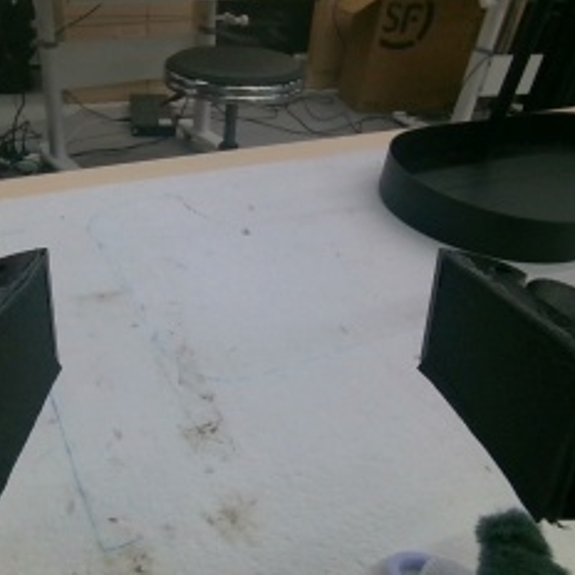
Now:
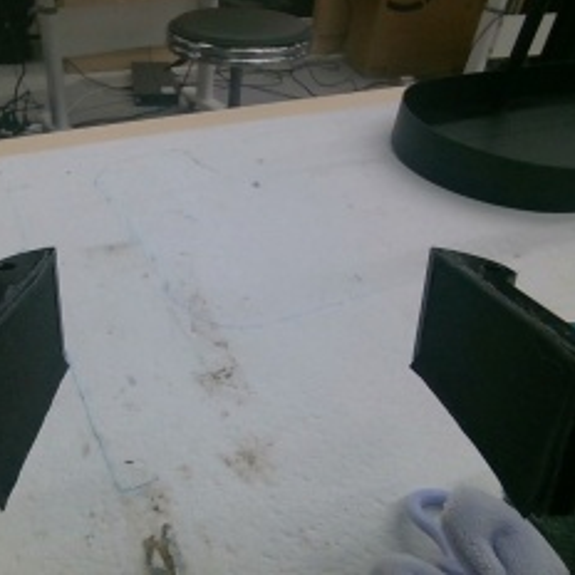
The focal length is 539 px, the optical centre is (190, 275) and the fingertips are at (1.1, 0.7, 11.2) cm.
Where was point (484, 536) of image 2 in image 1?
out of view
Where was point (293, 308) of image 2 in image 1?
[279, 360]
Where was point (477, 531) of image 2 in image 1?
out of view
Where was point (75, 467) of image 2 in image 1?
[59, 524]
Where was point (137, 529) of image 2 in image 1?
out of view
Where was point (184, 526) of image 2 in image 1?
out of view
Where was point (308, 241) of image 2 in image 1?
[296, 291]
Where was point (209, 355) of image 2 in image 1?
[195, 409]
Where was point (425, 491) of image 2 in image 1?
[405, 554]
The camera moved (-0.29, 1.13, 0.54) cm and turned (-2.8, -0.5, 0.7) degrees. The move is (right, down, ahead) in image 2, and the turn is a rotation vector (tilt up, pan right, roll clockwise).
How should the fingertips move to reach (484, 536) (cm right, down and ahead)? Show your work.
In image 1: out of view, so can't triangulate
Depth ~ 12.1 cm
Right of the camera = (x - centre x) * depth / focal length = (484 - 190) * 12.1 / 539 = 6.6 cm
Down from the camera = (y - centre y) * depth / focal length = (536 - 275) * 12.1 / 539 = 5.9 cm
From the fingertips = (right, down, depth) - fingertips = (6.6, 5.9, 12.1) - (1.1, 0.7, 11.2) = (5.5, 5.2, 0.9) cm
Would closing now pinch that exact spot? no
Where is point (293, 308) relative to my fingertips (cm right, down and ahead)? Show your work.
In image 1: (279, 360)
Lens distortion: small
Without the rotation = (279, 360) rotated by (2.8, 0.5, -0.7) degrees = (284, 332)
Shift in y = 332 - 308 = 24 px
Pixels from centre = 332 - 275 = 57 px
Depth = (focal length * move down - pixels from centre * move ahead) / shift = (539 * 1.13 - 57 * 0.54) / 24 = (609.07 - 30.78) / 24 = 578.29 / 24 = 24.1 cm
Right of the camera = (x - centre x) * depth / focal length = (293 - 190) * 24.1 / 539 = 4.6 cm
Down from the camera = (y - centre y) * depth / focal length = (308 - 275) * 24.1 / 539 = 1.5 cm
From the fingertips = (right, down, depth) - fingertips = (4.6, 1.5, 24.1) - (1.1, 0.7, 11.2) = (3.5, 0.8, 12.9) cm
Would closing now pinch that exact spot? no
